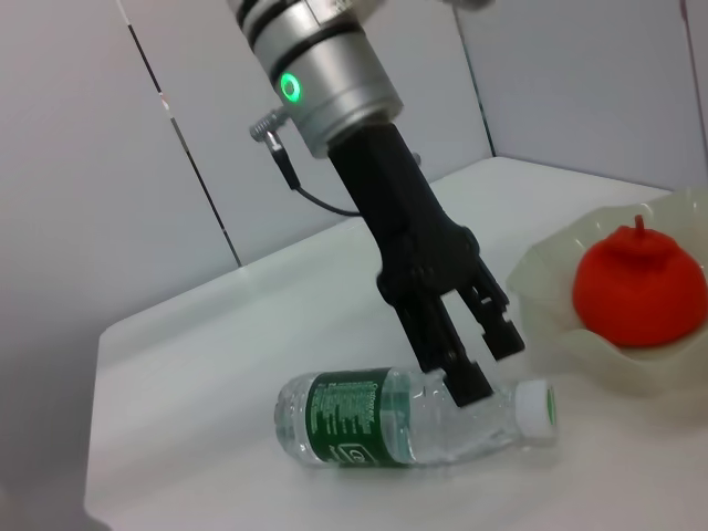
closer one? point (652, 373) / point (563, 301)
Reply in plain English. That's point (652, 373).
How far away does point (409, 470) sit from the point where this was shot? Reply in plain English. 16.8in.
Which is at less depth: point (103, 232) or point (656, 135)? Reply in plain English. Closer: point (656, 135)
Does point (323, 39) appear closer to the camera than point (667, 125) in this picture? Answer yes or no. yes
